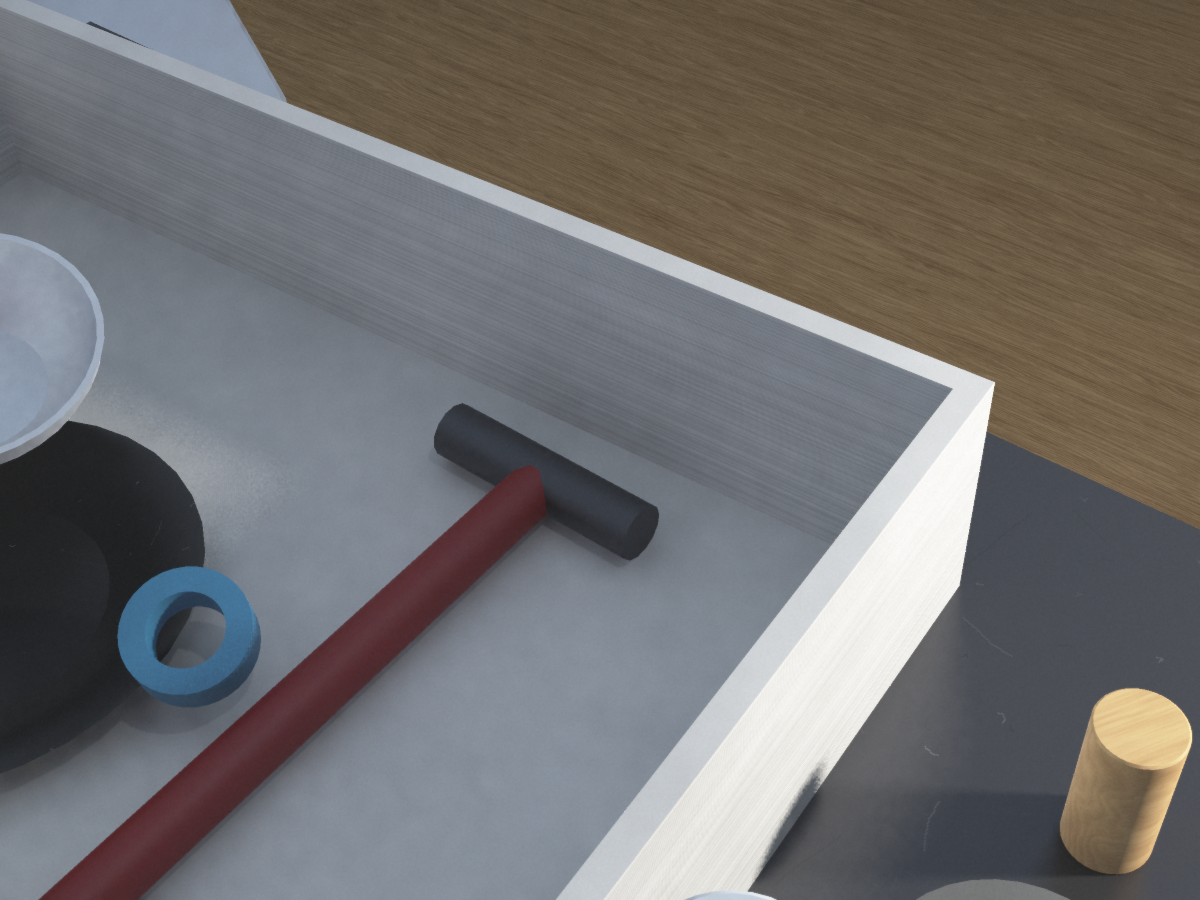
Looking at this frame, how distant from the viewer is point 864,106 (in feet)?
8.48

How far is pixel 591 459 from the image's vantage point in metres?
0.77

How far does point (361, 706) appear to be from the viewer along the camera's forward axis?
0.67 metres

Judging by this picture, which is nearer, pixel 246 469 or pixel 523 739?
pixel 523 739

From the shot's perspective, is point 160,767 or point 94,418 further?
point 94,418

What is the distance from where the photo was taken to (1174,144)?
247.9 centimetres

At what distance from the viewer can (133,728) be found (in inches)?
26.42

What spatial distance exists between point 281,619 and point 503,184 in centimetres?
183.5

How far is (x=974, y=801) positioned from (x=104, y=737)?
0.35 meters

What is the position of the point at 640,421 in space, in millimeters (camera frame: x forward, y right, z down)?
(751, 19, -13)

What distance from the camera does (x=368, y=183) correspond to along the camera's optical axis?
0.76m

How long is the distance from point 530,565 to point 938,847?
214 mm

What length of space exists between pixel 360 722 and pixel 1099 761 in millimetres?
288

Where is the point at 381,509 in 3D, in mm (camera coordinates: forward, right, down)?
(751, -100, 27)

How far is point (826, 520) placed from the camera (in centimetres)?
71.6

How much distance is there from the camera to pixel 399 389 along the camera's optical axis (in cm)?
80.7

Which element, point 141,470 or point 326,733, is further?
point 141,470
